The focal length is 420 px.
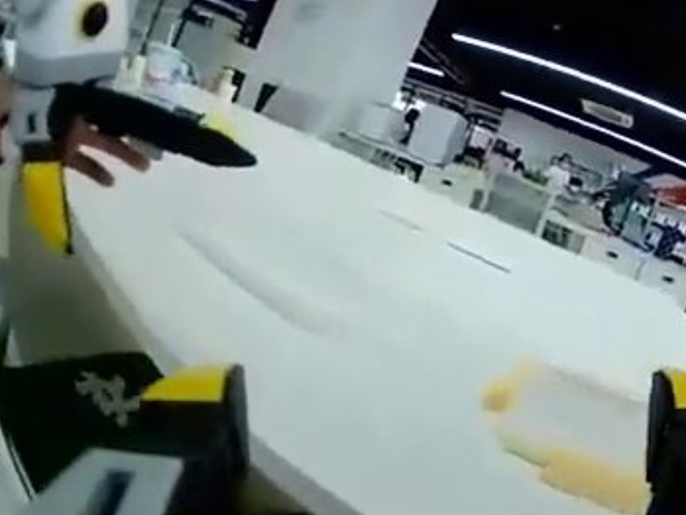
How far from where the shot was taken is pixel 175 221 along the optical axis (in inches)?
15.70

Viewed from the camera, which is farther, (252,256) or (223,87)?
(223,87)

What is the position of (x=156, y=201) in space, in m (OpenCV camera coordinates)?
(-0.210, -0.053, 0.424)

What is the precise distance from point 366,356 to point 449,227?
62.4 cm

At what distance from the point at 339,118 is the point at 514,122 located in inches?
100.61

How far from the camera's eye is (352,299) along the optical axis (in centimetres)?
38.4

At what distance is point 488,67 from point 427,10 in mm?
1575

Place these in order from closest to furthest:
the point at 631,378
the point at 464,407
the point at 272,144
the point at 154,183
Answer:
the point at 464,407 → the point at 631,378 → the point at 154,183 → the point at 272,144

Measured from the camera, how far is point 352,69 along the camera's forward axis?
10.545 ft

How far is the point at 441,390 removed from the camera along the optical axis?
11.16 inches

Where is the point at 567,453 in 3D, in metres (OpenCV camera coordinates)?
(0.136, 0.136, 0.223)

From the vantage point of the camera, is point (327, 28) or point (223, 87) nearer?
point (223, 87)

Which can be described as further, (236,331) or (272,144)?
(272,144)

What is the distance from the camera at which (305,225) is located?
54.6 cm

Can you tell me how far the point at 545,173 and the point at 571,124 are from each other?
2.366 feet

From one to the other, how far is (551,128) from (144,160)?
5191 mm

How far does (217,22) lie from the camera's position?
4637 mm

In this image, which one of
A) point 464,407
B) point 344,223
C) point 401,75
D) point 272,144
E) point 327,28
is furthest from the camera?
point 401,75

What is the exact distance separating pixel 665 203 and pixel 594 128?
1349mm

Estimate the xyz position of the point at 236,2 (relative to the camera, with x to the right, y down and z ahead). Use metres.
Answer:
(-1.552, -3.124, 4.485)

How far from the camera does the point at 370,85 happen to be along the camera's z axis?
3.49m

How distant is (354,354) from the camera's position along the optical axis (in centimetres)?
29.8

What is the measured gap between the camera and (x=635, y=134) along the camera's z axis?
13.187 ft
